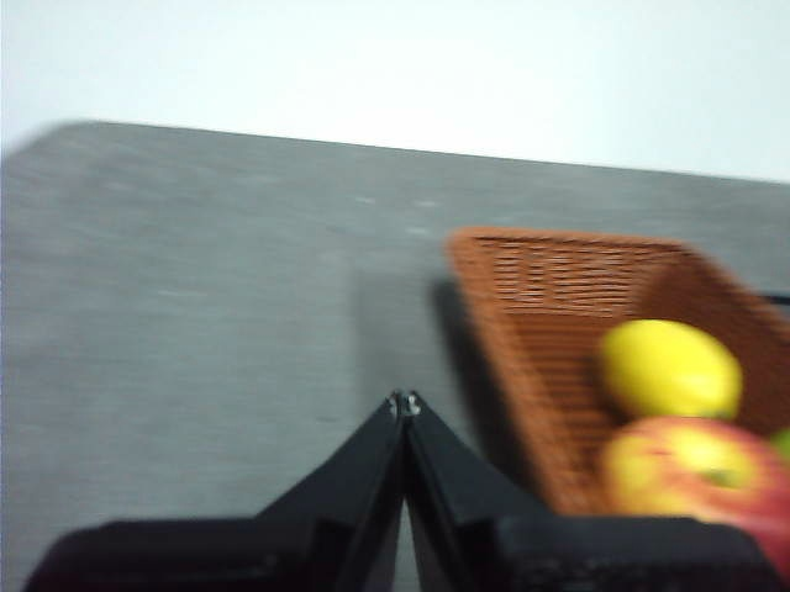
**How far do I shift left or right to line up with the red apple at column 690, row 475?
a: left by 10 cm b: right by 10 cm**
b

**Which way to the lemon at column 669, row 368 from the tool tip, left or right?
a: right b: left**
a

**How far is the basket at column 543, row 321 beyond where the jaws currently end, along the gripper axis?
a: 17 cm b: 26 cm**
b

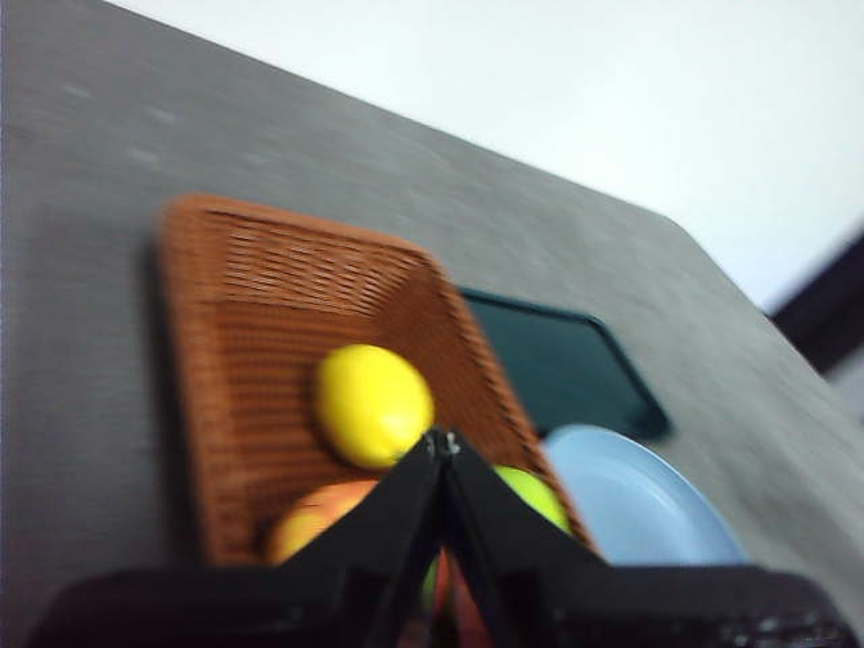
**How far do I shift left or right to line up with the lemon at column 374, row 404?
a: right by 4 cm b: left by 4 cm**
b

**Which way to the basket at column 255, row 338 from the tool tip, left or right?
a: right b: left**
b

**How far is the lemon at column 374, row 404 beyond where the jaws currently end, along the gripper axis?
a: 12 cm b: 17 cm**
b

